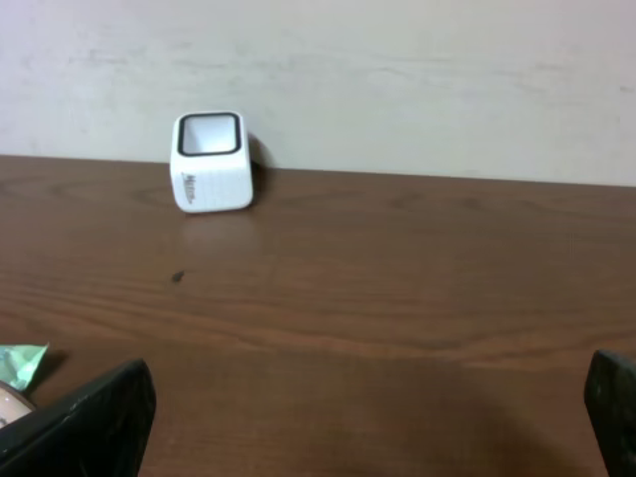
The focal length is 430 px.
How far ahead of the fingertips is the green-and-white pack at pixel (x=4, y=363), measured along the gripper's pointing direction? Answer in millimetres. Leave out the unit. 144
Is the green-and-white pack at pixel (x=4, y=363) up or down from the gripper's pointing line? down
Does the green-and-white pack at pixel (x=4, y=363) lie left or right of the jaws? left
